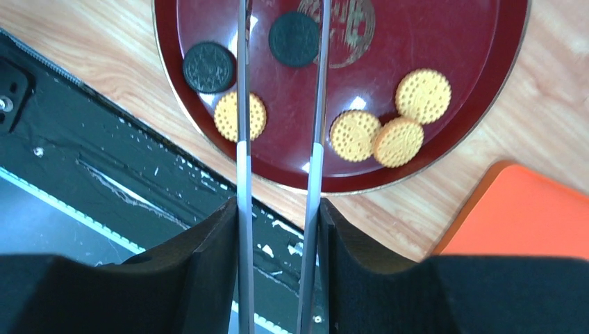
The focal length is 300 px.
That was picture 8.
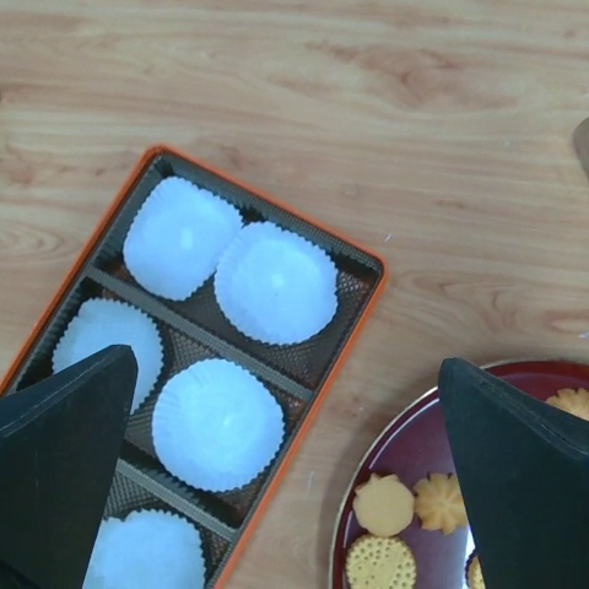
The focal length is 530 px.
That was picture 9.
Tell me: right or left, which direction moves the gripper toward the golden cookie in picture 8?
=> right
